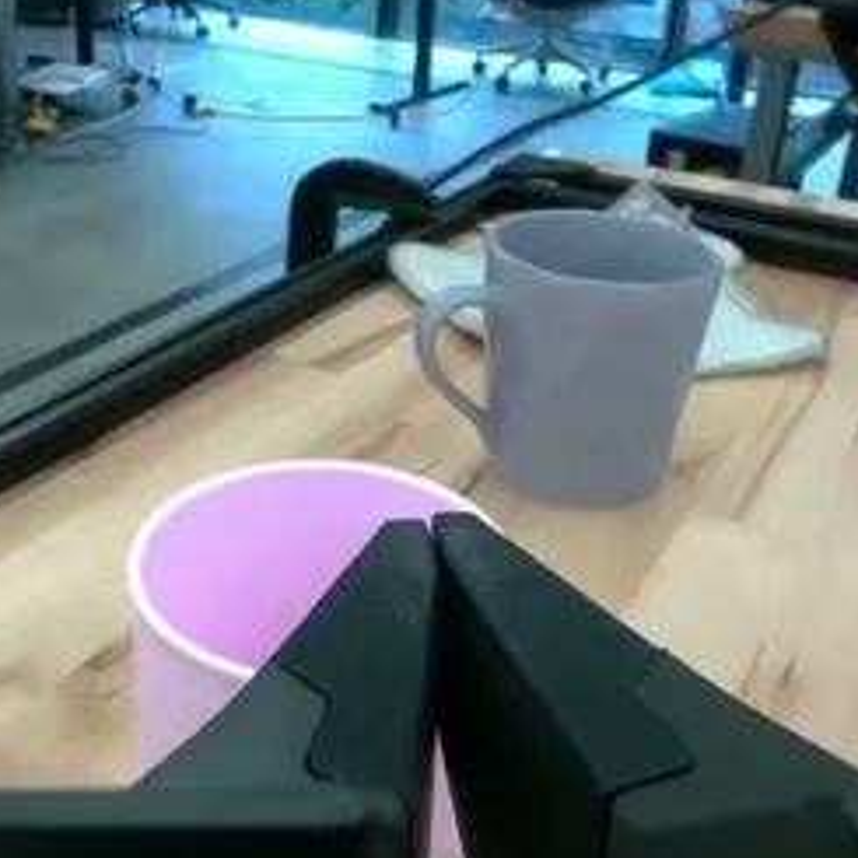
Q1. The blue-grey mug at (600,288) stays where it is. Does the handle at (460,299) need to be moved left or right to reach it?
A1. Right

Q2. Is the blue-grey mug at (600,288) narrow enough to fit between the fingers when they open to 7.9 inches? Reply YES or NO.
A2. YES

